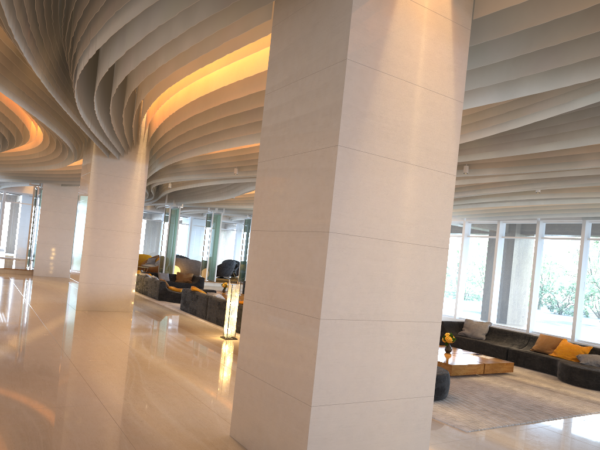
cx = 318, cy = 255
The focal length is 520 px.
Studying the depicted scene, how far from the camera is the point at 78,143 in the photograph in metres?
11.9

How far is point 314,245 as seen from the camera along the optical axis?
12.6 feet

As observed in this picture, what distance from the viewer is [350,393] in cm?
389

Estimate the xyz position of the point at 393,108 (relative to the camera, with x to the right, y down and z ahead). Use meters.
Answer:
(0.58, -1.12, 3.99)

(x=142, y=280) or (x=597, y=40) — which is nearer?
(x=597, y=40)

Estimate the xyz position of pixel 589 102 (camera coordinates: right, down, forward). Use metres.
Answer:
(2.73, -1.53, 5.21)

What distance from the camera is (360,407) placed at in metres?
3.95

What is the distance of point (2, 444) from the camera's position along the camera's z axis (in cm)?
402

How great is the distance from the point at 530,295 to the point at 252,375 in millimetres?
12778

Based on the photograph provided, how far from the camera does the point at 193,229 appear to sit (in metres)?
31.0

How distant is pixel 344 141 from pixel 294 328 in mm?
1448

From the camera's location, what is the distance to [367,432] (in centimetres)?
400

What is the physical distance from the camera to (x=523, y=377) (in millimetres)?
8990

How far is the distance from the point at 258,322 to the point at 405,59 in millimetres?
2454

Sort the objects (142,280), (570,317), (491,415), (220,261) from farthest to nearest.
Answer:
(220,261) → (142,280) → (570,317) → (491,415)

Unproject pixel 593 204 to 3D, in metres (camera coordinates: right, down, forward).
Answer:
(6.86, -1.25, 12.92)

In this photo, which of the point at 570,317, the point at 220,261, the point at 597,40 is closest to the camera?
the point at 597,40

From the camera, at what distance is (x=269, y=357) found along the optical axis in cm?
425

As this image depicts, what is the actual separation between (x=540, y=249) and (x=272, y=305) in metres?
13.0

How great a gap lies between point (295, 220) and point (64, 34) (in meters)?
4.24

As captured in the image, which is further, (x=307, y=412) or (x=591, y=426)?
(x=591, y=426)

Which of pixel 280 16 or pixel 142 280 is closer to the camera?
pixel 280 16

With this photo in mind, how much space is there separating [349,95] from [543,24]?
2.02 metres
